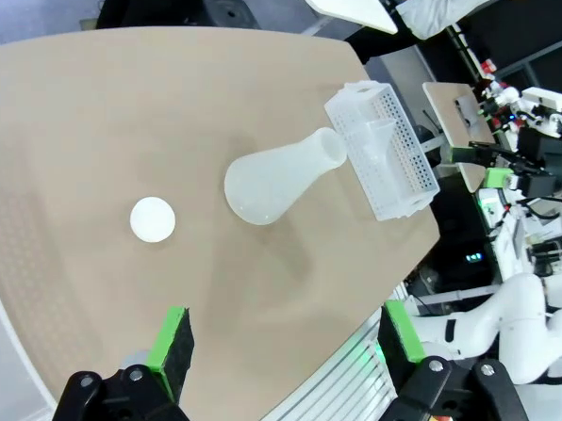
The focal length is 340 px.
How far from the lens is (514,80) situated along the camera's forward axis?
10.609 ft

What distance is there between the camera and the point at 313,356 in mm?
476

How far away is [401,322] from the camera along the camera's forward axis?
0.373ft

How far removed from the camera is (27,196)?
297 millimetres

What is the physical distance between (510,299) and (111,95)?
2.732ft

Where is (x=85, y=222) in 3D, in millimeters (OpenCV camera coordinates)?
(-216, 12, 334)

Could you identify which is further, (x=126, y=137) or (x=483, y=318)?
(x=483, y=318)

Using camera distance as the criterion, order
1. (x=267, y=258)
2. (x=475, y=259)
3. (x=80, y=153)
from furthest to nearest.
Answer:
(x=475, y=259) → (x=267, y=258) → (x=80, y=153)

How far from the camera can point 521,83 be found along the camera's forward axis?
316.7 centimetres

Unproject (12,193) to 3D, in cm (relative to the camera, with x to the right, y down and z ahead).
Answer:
(-28.8, -2.0, 28.5)

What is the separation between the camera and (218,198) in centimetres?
45.7

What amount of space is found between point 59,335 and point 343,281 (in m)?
0.438

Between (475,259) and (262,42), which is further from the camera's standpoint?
(475,259)

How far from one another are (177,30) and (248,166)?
0.279 metres

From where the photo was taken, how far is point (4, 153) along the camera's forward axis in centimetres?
28.6

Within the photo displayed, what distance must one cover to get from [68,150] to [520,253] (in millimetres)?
2343

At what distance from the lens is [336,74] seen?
2.482ft

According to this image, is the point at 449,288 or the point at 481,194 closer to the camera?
the point at 481,194

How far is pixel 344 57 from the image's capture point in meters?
0.818

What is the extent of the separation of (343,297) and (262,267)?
168mm

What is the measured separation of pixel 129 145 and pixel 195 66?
188mm

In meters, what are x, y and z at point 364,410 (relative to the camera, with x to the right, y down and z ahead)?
(0.195, 0.469, 0.690)

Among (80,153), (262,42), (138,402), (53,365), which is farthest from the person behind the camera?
(262,42)
